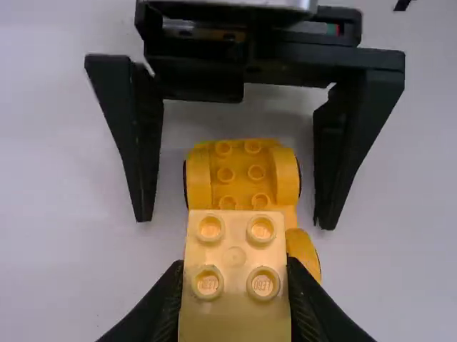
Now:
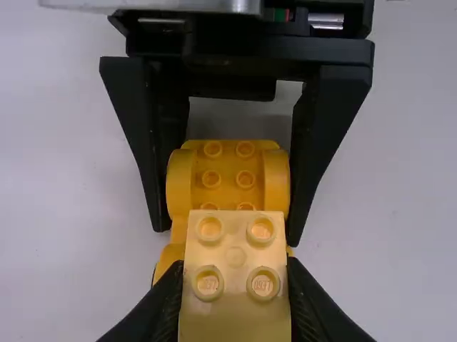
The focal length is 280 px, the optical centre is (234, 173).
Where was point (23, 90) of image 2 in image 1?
[15, 57]
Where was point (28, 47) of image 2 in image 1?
[23, 20]
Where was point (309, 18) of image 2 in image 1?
moved
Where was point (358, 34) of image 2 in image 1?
moved
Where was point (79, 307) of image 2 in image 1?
[49, 242]
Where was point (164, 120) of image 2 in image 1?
moved
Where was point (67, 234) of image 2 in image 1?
[44, 181]
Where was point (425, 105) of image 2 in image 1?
hidden
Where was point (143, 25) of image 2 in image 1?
moved
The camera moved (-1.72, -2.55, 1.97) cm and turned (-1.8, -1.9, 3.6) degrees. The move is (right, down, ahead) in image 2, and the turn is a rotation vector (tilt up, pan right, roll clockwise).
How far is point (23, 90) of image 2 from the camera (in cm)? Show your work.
In image 1: (15, 57)
Lens distortion: small
Without the rotation = (15, 57) rotated by (1.8, 1.9, -3.6) degrees = (20, 63)
Parallax in y = 63 - 90 = -27 px
Pixels from centre = 63 - 173 = -110 px
Depth = (focal length * move down - pixels from centre * move ahead) / parallax = (280 * (-2.55) - (-110) * 1.97) / (-27) = (-714 - (-216.7)) / (-27) = -497.3 / (-27) = 18.4 cm
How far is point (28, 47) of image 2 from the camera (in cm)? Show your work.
In image 1: (23, 20)
Lens distortion: small
Without the rotation = (23, 20) rotated by (1.8, 1.9, -3.6) degrees = (25, 26)
Parallax in y = 26 - 47 = -21 px
Pixels from centre = 26 - 173 = -147 px
Depth = (focal length * move down - pixels from centre * move ahead) / parallax = (280 * (-2.55) - (-147) * 1.97) / (-21) = (-714 - (-289.59)) / (-21) = -424.41 / (-21) = 20.2 cm
